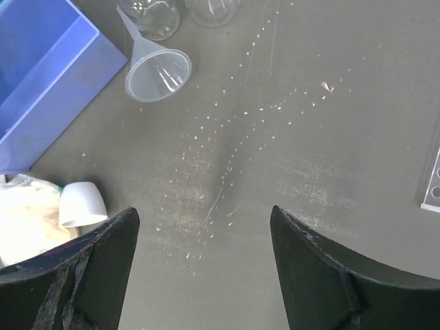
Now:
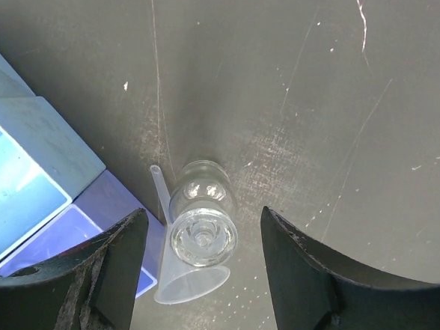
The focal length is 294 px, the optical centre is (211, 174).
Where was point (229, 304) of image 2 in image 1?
[195, 138]
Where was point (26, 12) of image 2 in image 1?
out of view
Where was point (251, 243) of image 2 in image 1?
[206, 68]
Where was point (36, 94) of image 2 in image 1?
out of view
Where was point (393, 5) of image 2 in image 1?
out of view
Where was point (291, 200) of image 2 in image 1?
[234, 22]
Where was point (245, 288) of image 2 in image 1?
[207, 117]
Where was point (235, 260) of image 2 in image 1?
[194, 87]
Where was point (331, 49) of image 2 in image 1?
out of view
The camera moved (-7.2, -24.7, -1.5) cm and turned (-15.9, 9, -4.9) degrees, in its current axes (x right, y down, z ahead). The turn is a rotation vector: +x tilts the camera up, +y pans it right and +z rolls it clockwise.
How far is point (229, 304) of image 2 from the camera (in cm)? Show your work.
Same point in image 1: (195, 138)
Lens distortion: small
Without the rotation = (195, 138) rotated by (15.9, -9, 4.9) degrees = (152, 45)
Shift in y = 45 - 304 = -259 px
Pixels from centre = 45 - 174 = -129 px
Depth = (focal length · move down - pixels from centre · move ahead) / shift = (294 · (-24.7) - (-129) · (-1.5)) / (-259) = (-7261.8 - 193.5) / (-259) = -7455.3 / (-259) = 28.8 cm
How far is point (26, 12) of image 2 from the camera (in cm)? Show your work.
Same point in image 1: out of view, so can't triangulate
Depth ≈ 20.2 cm
